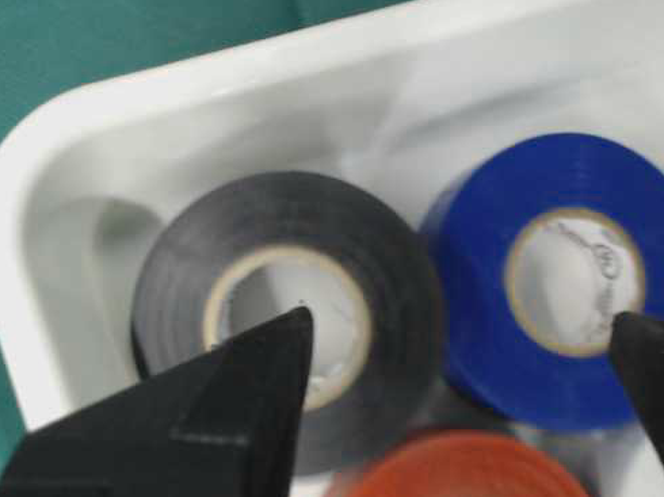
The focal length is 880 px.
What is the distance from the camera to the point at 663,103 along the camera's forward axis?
24.0 centimetres

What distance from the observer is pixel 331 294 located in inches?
8.39

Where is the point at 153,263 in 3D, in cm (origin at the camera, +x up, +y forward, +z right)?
(-0.3, 19.7, -4.0)

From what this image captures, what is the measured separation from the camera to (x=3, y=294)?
0.170 m

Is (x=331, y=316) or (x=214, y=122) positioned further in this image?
(x=331, y=316)

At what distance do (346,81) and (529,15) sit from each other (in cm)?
4.0

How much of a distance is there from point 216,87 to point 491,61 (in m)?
0.068

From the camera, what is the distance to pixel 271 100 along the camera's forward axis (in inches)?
7.41

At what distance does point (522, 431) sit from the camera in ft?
0.748

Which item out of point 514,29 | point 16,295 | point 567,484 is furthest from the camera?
point 567,484

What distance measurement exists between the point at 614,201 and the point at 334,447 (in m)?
0.090

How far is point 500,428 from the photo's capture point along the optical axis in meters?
0.227

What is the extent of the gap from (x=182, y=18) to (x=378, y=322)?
0.092 metres

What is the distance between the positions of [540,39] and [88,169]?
0.341 feet

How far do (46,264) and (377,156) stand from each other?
0.290 feet

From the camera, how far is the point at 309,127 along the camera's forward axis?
0.209 metres

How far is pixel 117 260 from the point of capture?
0.206 meters

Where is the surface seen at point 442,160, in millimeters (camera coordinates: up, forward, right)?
(23, 229, 28)

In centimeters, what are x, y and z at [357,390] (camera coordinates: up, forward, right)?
(-3.1, 19.3, 0.6)

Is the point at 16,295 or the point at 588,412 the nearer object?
the point at 16,295

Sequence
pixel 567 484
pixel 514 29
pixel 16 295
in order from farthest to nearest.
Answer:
pixel 567 484
pixel 514 29
pixel 16 295

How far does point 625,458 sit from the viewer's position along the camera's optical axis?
0.220 meters

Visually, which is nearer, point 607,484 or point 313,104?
point 313,104
